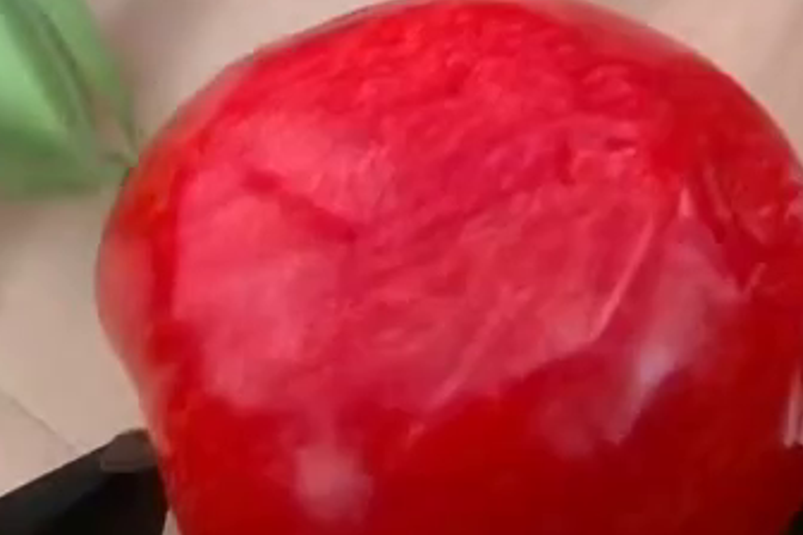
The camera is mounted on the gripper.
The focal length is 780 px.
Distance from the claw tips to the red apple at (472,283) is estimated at 1.9 in.
